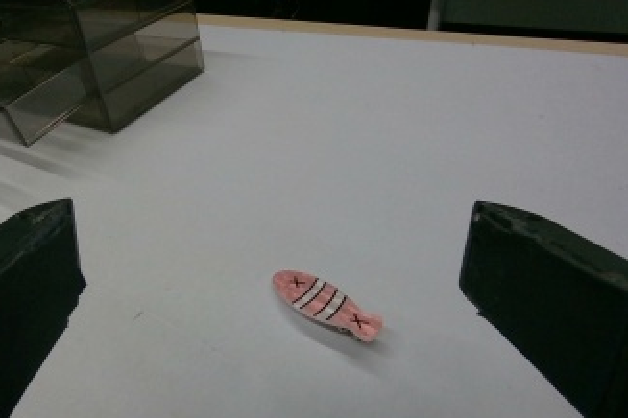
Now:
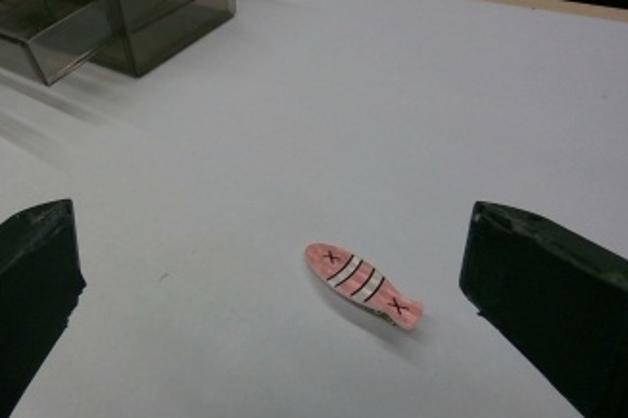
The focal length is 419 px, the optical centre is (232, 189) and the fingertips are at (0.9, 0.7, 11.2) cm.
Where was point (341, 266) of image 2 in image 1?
[306, 290]
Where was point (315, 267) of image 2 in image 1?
[282, 292]
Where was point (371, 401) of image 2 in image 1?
[338, 415]
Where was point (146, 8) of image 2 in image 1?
[118, 70]
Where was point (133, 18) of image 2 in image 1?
[106, 79]
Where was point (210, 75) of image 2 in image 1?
[181, 126]
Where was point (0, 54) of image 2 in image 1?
out of view
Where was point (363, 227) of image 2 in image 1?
[329, 252]
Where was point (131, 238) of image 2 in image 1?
[108, 281]
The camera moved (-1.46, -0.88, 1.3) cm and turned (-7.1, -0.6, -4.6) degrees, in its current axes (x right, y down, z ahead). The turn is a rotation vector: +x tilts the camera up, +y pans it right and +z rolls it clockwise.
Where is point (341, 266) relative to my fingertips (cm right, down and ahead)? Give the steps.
In image 1: (306, 290)
Lens distortion: small
With the camera's turn undone = (306, 290) rotated by (7.1, 0.6, 4.6) degrees = (303, 242)
Disparity in x = 303 - 341 = -38 px
Pixels from centre = 303 - 232 = 71 px
Depth = (focal length * move right - pixels from centre * move ahead) / disparity = (419 * (-1.46) - 71 * 1.3) / (-38) = (-611.74 - 92.3) / (-38) = -704.04 / (-38) = 18.5 cm
Right of the camera = (x - centre x) * depth / focal length = (341 - 232) * 18.5 / 419 = 4.8 cm
Down from the camera = (y - centre y) * depth / focal length = (266 - 189) * 18.5 / 419 = 3.4 cm
Offset = (right, down, depth) - fingertips = (4.8, 3.4, 18.5) - (0.9, 0.7, 11.2) = (3.9, 2.7, 7.3) cm
Is that point where the fingertips would close? no
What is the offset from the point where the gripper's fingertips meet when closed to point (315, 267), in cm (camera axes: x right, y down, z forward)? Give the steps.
In image 1: (282, 292)
Lens distortion: small
With the camera's turn undone = (282, 292) rotated by (7.1, 0.6, 4.6) degrees = (279, 242)
Disparity in x = 279 - 315 = -36 px
Pixels from centre = 279 - 232 = 47 px
Depth = (focal length * move right - pixels from centre * move ahead) / disparity = (419 * (-1.46) - 47 * 1.3) / (-36) = (-611.74 - 61.1) / (-36) = -672.84 / (-36) = 18.7 cm
Right of the camera = (x - centre x) * depth / focal length = (315 - 232) * 18.7 / 419 = 3.7 cm
Down from the camera = (y - centre y) * depth / focal length = (267 - 189) * 18.7 / 419 = 3.5 cm
Offset = (right, down, depth) - fingertips = (3.7, 3.5, 18.7) - (0.9, 0.7, 11.2) = (2.8, 2.8, 7.5) cm
Is that point where the fingertips would close? no
